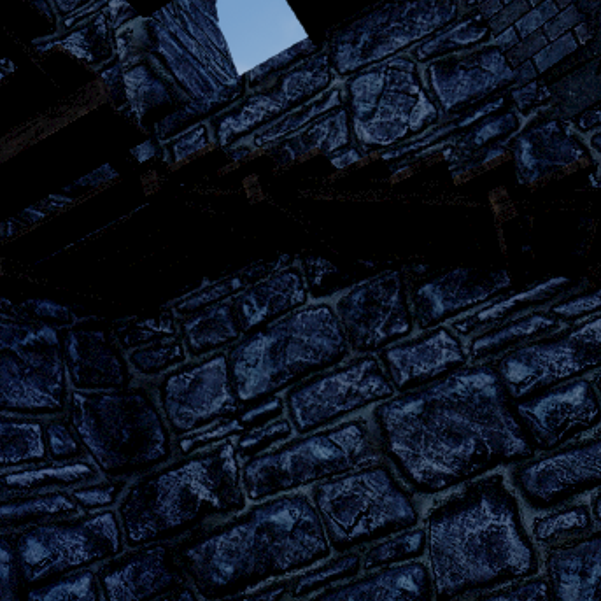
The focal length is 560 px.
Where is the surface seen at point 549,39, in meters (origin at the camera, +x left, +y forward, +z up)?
(-2.16, 4.62, 2.24)

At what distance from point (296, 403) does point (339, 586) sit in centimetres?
156

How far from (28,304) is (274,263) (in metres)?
2.14

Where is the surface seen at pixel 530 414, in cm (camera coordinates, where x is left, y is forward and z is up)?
(-184, 422, -91)

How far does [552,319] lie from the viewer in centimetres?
428

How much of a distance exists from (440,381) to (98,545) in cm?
308

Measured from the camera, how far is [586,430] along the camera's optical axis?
4.02m

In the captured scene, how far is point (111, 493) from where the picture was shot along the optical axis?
512cm

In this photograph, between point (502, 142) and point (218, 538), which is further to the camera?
point (218, 538)

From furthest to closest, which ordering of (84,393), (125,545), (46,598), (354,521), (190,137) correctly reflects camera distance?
(190,137) → (84,393) → (125,545) → (354,521) → (46,598)

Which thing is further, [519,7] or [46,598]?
[519,7]

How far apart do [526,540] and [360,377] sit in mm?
1867

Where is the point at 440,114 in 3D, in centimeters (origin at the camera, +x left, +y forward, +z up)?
(-130, 501, 168)

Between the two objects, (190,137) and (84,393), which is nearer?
(84,393)

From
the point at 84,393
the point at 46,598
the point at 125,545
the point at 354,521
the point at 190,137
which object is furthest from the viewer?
the point at 190,137

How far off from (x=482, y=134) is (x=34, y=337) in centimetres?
426

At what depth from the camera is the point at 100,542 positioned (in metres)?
4.78

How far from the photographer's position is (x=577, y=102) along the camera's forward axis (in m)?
4.48

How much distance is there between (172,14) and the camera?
22.9 ft

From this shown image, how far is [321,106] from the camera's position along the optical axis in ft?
18.1

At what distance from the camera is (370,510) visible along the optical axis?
4602 millimetres

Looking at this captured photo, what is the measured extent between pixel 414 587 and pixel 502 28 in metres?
4.86

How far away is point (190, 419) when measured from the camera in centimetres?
547
